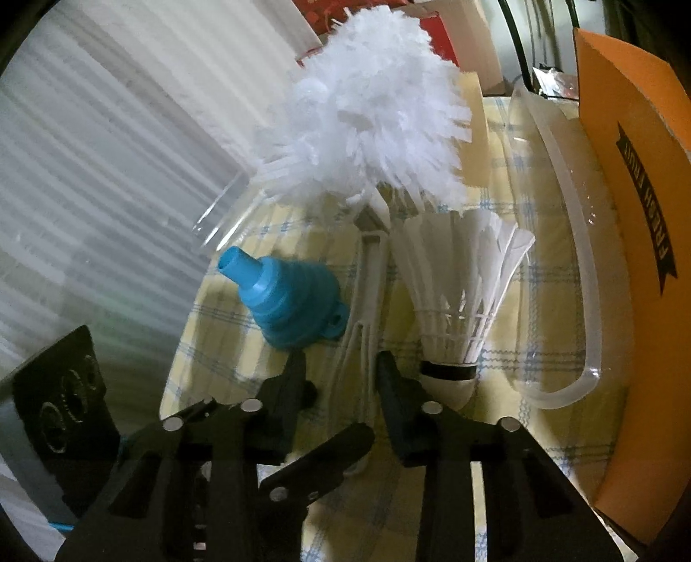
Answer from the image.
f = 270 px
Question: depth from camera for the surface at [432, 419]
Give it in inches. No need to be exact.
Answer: 3 inches

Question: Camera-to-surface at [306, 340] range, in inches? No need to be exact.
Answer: 6 inches

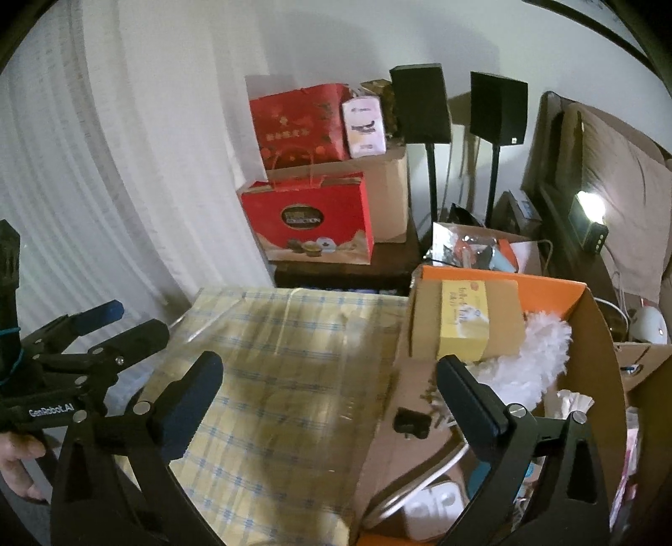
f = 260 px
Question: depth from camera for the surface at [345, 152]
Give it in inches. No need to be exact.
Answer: 24 inches

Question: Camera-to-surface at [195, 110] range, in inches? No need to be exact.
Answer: 15 inches

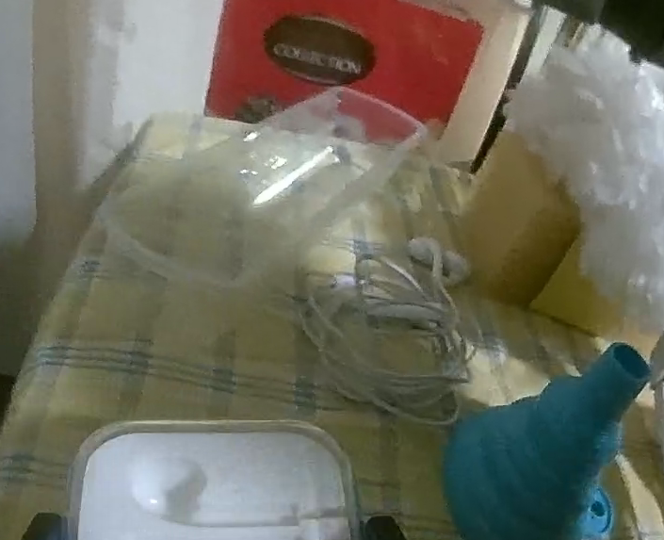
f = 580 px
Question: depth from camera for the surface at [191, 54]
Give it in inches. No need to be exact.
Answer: 18 inches

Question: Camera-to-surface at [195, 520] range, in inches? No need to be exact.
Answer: 4 inches

